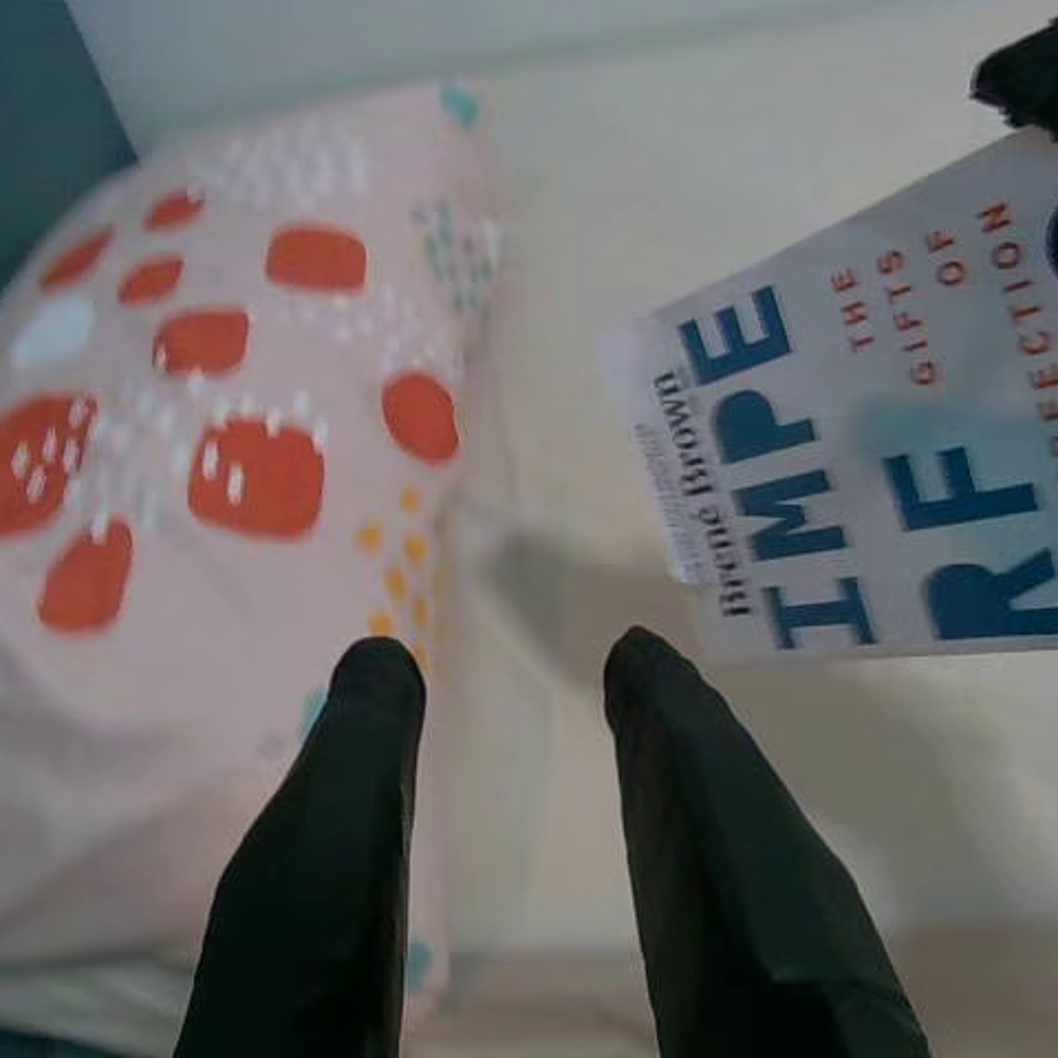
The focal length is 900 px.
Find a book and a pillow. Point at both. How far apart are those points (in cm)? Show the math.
Book: pixel (887, 419), depth ≈ 30.8 cm
Pillow: pixel (20, 715), depth ≈ 36.3 cm
Gap across the image ≈ 34.2 cm
Depth gap = 36.3 - 30.8 = 5.5 cm
Straight-line distance = √(gap across the image² + depth gap²) = √(34.2² + 5.5²) = 34.6 cm
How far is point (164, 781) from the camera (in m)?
0.354
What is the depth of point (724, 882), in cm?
6.6
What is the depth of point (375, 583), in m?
0.410
